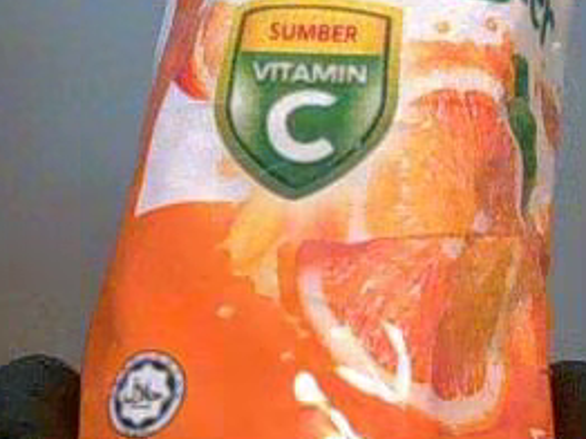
Prompt: From the camera, how far is the point at (528, 404), in inches?
Response: 3.1 in

Prompt: What's the camera depth reading for the point at (392, 258), in inches?
Response: 3.2 in

Prompt: Depth reading at the point at (515, 254), in inches?
Response: 3.4 in

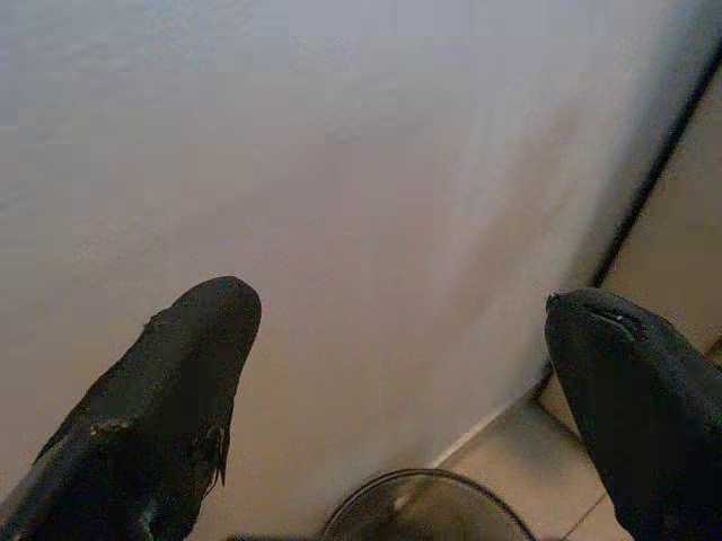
Prompt: From the camera, how far is the point at (159, 351), in inches?
Response: 2.7 in

Prompt: What's the camera depth reading for the point at (608, 311), in inches?
Response: 3.2 in

Prompt: Depth reading at the point at (642, 484), in inches?
Response: 2.7 in

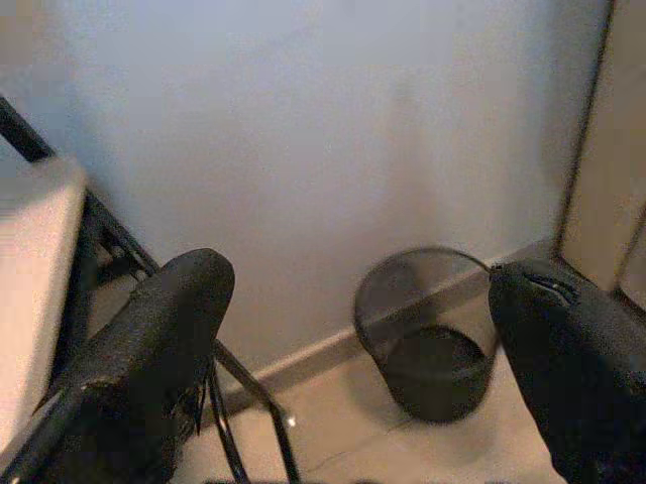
Prompt: From the camera, how far is the point at (122, 275), in inches?
Response: 19.4 in

Prompt: What's the camera depth reading for the point at (175, 94), in inches?
Response: 18.7 in

Prompt: Depth reading at the point at (425, 438), in inches?
Response: 32.1 in

